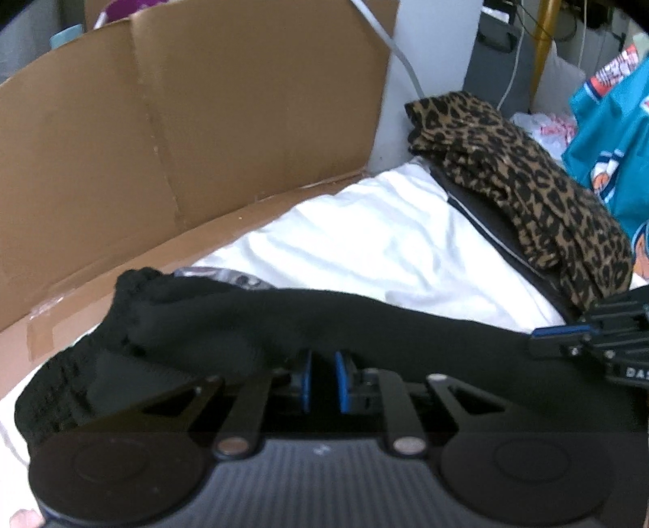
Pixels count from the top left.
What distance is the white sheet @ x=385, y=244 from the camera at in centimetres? roughly 25.9 centimeters
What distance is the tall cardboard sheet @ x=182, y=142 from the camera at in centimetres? roughly 24.4 centimeters
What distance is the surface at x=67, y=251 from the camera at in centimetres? roughly 24.2 centimeters
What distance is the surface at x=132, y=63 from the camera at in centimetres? roughly 15.7 centimeters
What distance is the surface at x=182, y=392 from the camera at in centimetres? roughly 8.2 centimeters
